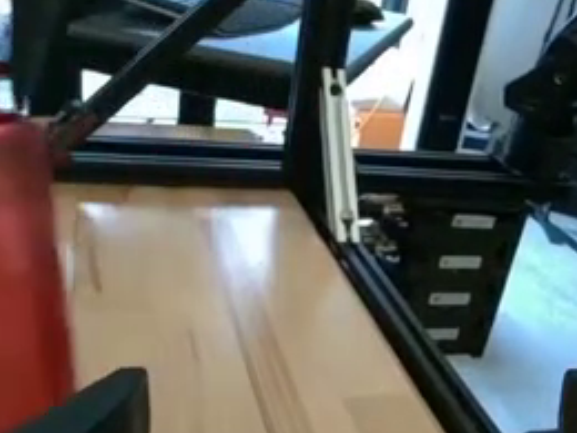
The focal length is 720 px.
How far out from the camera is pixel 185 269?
487mm

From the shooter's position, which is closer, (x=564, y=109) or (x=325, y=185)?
(x=325, y=185)

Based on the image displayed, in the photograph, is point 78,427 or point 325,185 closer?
point 78,427

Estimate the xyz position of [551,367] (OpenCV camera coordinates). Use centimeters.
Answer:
(70.7, 40.7, 190.6)

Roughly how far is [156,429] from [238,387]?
56 mm

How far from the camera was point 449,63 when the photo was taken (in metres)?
1.931

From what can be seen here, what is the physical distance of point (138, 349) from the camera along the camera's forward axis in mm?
394

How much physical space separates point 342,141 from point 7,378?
413mm

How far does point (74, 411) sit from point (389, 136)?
237.6cm

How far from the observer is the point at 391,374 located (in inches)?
16.04

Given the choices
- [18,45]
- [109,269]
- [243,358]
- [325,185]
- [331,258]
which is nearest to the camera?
[18,45]

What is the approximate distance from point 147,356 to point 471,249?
1.341 feet

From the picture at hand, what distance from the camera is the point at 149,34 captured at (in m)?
0.883

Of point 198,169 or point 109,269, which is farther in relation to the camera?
point 198,169

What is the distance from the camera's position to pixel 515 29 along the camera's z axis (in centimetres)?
318.8

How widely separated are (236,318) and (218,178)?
0.720 feet

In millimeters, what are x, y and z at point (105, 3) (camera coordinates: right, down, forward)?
(-236, -273, 946)

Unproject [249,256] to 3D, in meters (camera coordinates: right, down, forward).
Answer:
(-0.028, 0.030, 0.519)

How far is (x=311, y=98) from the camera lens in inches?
24.25

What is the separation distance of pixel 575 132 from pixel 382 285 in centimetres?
31.2

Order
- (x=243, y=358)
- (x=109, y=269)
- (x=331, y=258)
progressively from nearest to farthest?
(x=243, y=358)
(x=109, y=269)
(x=331, y=258)

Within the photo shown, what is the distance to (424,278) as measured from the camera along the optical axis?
707 mm

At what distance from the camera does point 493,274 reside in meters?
0.721
